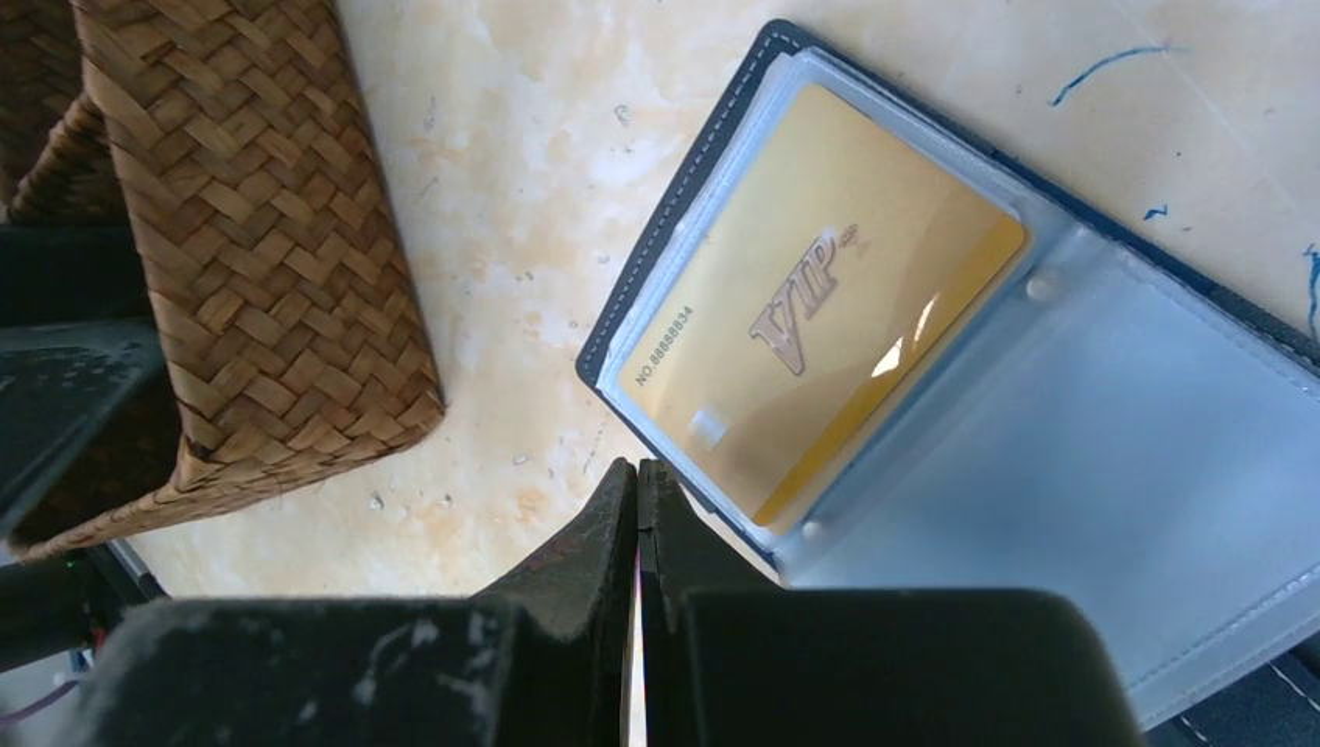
- Would a finger opening of 12 cm be wide enough for the gold card? Write 1 for yes and 0 for no.
= 1
- Identify the direction, left or right, in which the wicker basket at column 217, row 77 must move to be horizontally centred in the picture.
= right
- In the frame, which way do you look from the card holder at column 950, row 392 to find the wicker basket at column 217, row 77: down or up?
= up
- Which is it in the photo: is the wicker basket at column 217, row 77 to the left or to the right of the gold card?
= left
- In the image, should the wicker basket at column 217, row 77 move up or down to reach the gold card?
= down
- If the robot picked up the wicker basket at column 217, row 77, would it need to carry it left or right to reach the card holder at column 950, row 392?
= right
